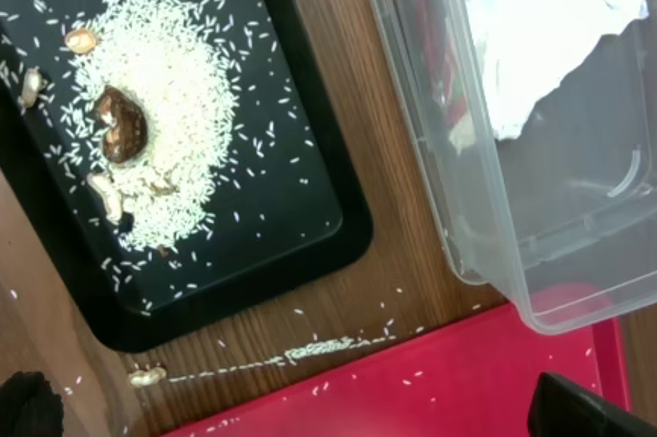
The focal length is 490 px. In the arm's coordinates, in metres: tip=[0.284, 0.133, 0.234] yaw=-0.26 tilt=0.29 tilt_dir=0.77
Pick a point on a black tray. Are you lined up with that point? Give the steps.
Black tray: at (264, 210)
Spot straight below the gripper: (238, 197)
Gap right in the picture ≈ 0.018 m
Gap up in the picture ≈ -0.009 m
Picture right, in the arm's axes = (cos(yaw), sin(yaw)) = (cos(-0.26), sin(-0.26)) = (0.966, -0.257)
Picture up, in the arm's axes = (-sin(yaw), cos(yaw)) = (0.257, 0.966)
Move = gap right × picture right + gap up × picture up = 0.018 × (0.966, -0.257) + (-0.009) × (0.257, 0.966) = (0.015, -0.013) m
Goal = tip + move = (0.284, 0.133) + (0.015, -0.013) = (0.299, 0.120) m
Length of the move = √(0.015² + (-0.013)²) = 0.01985 m
Lined up (within 0.02 m)? 0.01985 < 0.02, so yes
